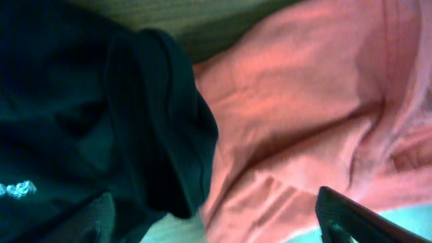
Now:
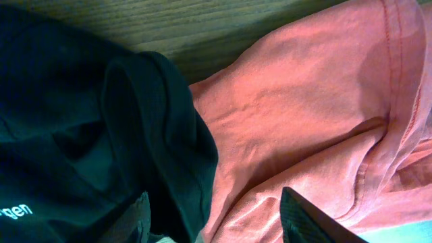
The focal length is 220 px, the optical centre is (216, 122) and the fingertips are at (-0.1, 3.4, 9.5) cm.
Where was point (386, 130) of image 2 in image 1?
[381, 114]
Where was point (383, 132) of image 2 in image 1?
[378, 116]
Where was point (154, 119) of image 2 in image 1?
[156, 93]
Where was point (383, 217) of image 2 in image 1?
[377, 199]
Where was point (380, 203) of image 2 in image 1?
[374, 186]
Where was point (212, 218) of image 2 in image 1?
[212, 196]
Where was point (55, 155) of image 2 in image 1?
[56, 134]
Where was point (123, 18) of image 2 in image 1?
out of view
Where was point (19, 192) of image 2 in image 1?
[21, 170]
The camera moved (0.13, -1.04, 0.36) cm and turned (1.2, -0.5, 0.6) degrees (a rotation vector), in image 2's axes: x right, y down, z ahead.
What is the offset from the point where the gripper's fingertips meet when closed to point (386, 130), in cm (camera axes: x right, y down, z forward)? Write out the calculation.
Same point in image 1: (381, 114)
Lens distortion: small, but there's too little parallax to triangulate reliably
Depth by eye ≈ 15.9 cm
Right of the camera ≈ 12.5 cm
Down from the camera ≈ 0.6 cm
Offset = (right, down, depth) - fingertips = (12.5, 0.6, 15.9) - (-0.1, 3.4, 9.5) = (12.6, -2.8, 6.4) cm
If I closed now, would that point be between the fingertips? no
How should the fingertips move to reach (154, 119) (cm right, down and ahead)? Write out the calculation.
Same point in image 1: (156, 93)
Lens distortion: small
Without the rotation = (156, 93) rotated by (-1.2, 0.5, -0.6) degrees = (158, 98)
Shift in y = 98 - 119 = -21 px
Pixels from centre = 98 - 122 = -24 px
Depth = (focal length * move down - pixels from centre * move ahead) / shift = (220 * (-1.04) - (-24) * 0.36) / (-21) = (-228.8 - (-8.64)) / (-21) = -220.16 / (-21) = 10.5 cm
Right of the camera = (x - centre x) * depth / focal length = (154 - 216) * 10.5 / 220 = -3.0 cm
Down from the camera = (y - centre y) * depth / focal length = (119 - 122) * 10.5 / 220 = -0.1 cm
Offset = (right, down, depth) - fingertips = (-3.0, -0.1, 10.5) - (-0.1, 3.4, 9.5) = (-2.9, -3.5, 1.0) cm
If I closed now, would that point be between the fingertips? no
